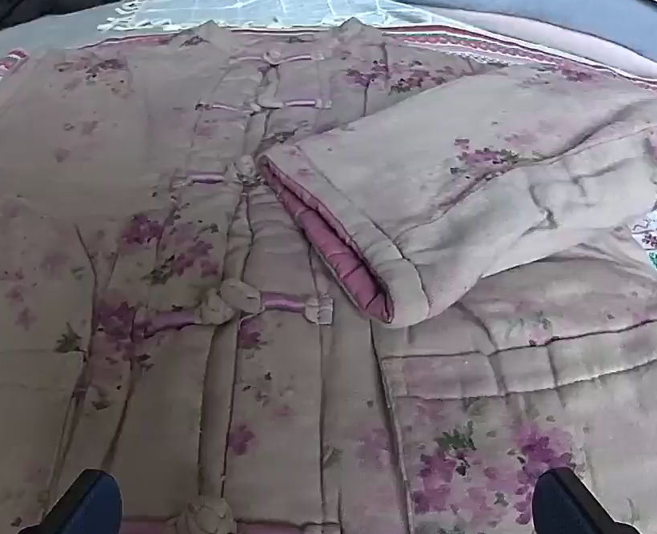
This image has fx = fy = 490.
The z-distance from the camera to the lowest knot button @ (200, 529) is 0.159 m.
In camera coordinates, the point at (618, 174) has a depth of 0.259 m.
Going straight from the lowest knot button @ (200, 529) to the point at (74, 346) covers 0.109 m.
